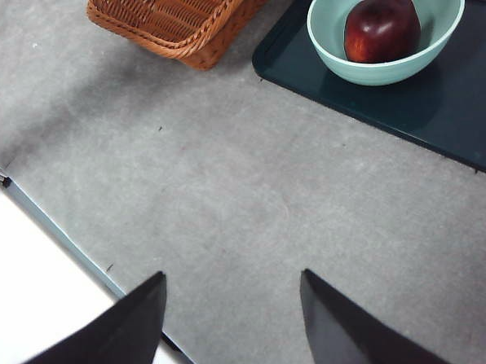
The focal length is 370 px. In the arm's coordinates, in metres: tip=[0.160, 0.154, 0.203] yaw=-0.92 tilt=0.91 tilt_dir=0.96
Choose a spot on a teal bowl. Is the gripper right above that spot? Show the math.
Teal bowl: pixel (439, 15)
Where the gripper would land: (318, 339)
Gap right in the picture ≈ 0.131 m
Gap up in the picture ≈ 0.245 m
Picture right, in the arm's axes = (cos(yaw), sin(yaw)) = (cos(-0.92), sin(-0.92)) = (0.606, -0.796)
Picture up, in the arm's axes = (-sin(yaw), cos(yaw)) = (0.796, 0.606)
Move = gap right × picture right + gap up × picture up = 0.131 × (0.606, -0.796) + 0.245 × (0.796, 0.606) = (0.274, 0.044) m
New position = tip + move = (0.160, 0.154) + (0.274, 0.044) = (0.434, 0.198) m
Distance to move = √(0.274² + 0.044²) = 0.278 m
Lined up (within 0.02 m)? 0.278 ≥ 0.02, so no
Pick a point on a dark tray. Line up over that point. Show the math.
Dark tray: pixel (434, 109)
Where the gripper would land: (318, 339)
Gap right in the picture ≈ 0.115 m
Gap up in the picture ≈ 0.179 m
Picture right, in the arm's axes = (cos(yaw), sin(yaw)) = (cos(-0.92), sin(-0.92)) = (0.606, -0.796)
Picture up, in the arm's axes = (-sin(yaw), cos(yaw)) = (0.796, 0.606)
Move = gap right × picture right + gap up × picture up = 0.115 × (0.606, -0.796) + 0.179 × (0.796, 0.606) = (0.212, 0.017) m
New position = tip + move = (0.160, 0.154) + (0.212, 0.017) = (0.372, 0.171) m
Distance to move = √(0.212² + 0.017²) = 0.213 m
Lined up to begin with (within 0.02 m)? 0.213 ≥ 0.02, so no
